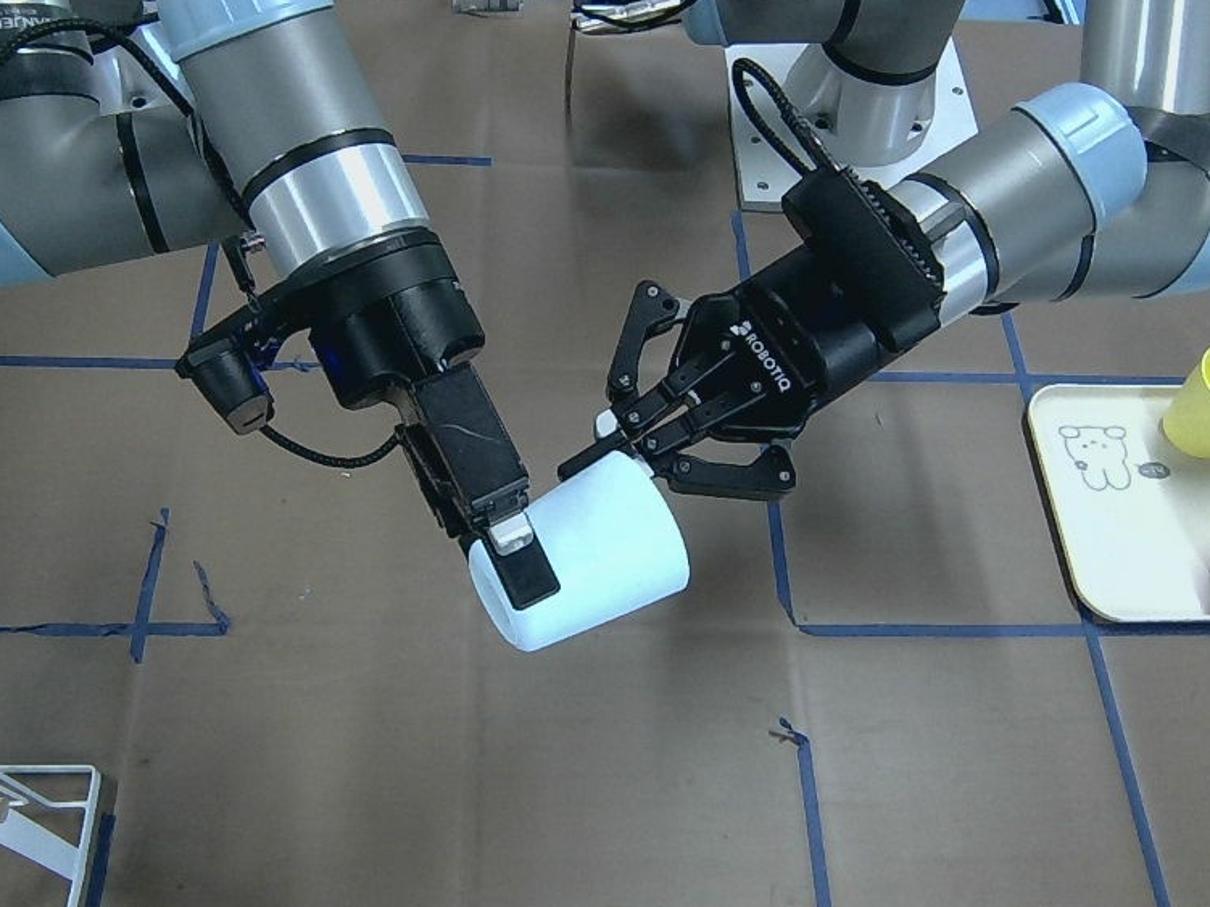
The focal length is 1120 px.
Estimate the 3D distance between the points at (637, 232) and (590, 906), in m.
0.596
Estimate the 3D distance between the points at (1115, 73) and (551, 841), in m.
0.600
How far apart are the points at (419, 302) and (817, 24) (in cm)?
62.6
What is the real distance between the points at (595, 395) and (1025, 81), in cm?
62.2
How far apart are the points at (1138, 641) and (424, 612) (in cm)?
55.3
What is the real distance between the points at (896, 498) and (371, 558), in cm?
43.3
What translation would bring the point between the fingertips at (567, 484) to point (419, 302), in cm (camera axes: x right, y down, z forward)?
-6.6, -8.2, -4.9
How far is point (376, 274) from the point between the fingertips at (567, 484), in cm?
13.6
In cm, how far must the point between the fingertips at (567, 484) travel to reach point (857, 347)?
15.4
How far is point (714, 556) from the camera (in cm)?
89.4
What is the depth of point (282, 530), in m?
0.891
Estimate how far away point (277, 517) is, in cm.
89.5
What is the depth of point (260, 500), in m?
0.900
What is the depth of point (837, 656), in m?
0.856
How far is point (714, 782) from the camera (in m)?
0.803
